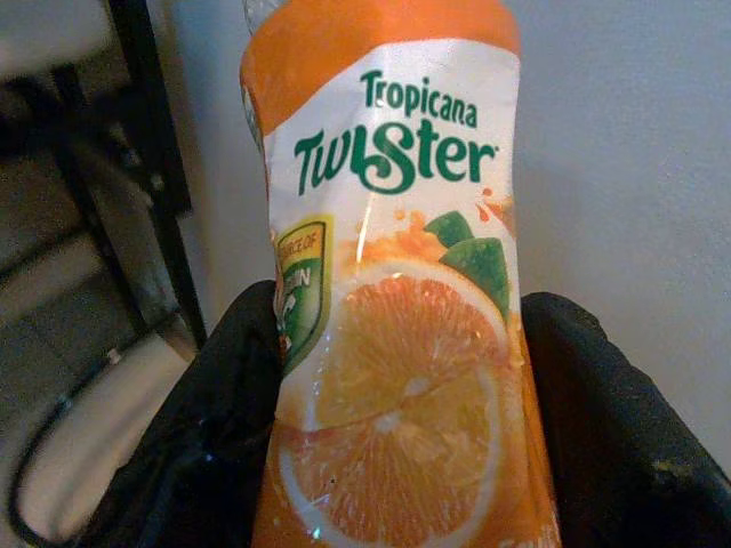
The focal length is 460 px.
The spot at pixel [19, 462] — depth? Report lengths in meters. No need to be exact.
about 0.67 m
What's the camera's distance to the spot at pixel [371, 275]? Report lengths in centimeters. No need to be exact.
about 7 cm
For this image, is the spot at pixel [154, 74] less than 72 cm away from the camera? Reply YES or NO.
YES
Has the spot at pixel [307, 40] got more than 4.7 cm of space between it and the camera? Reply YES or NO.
YES
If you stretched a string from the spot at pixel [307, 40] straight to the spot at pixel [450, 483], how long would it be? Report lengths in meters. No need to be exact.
about 0.07 m
